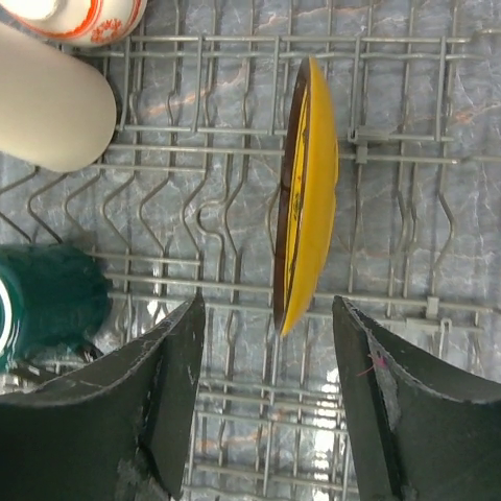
**In the image, should the yellow plate located at (309, 176) move up or down to reach the dark green mug?**
down

**right or left: which way should the dark green mug be moved, in this photo, to come into line with the gripper?**
right

**Which way across the photo must the dark green mug be dragged so that it reaches the yellow plate located at (309, 176)? Answer right or left.**
right

